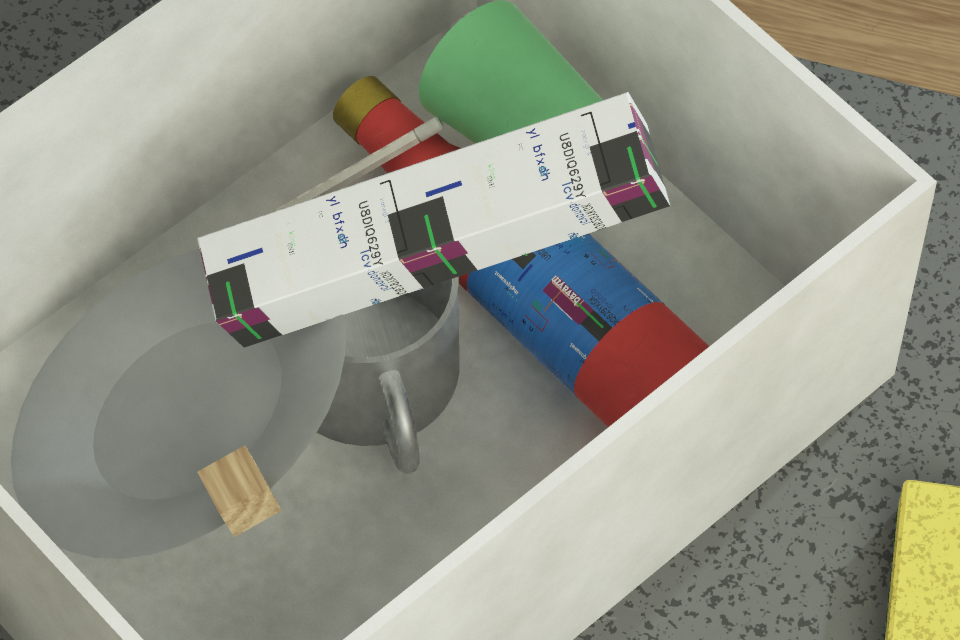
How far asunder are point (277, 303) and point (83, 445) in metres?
0.129

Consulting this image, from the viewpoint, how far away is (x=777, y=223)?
1552mm

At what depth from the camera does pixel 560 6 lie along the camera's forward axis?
159.5 cm

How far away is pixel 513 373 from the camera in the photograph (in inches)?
61.54

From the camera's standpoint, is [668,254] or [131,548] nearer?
[131,548]

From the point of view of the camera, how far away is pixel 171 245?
1600 mm

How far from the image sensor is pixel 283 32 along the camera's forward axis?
61.12 inches

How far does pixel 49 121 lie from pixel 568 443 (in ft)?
0.948

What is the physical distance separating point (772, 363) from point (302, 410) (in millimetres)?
207

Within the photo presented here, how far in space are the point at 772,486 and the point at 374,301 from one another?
0.722 ft

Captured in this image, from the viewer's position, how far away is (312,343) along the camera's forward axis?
1458 mm

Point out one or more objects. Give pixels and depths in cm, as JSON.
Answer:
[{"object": "plate", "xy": [161, 414], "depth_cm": 148.4}, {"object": "box", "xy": [433, 221], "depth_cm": 141.8}]

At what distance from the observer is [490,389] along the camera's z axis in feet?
5.114

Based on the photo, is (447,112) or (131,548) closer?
(131,548)

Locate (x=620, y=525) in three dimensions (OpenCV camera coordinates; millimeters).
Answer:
(62, 90, 1434)

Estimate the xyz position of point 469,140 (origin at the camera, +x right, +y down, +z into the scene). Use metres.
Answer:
(-0.005, -0.090, 1.631)

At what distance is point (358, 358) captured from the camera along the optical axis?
1.477 meters
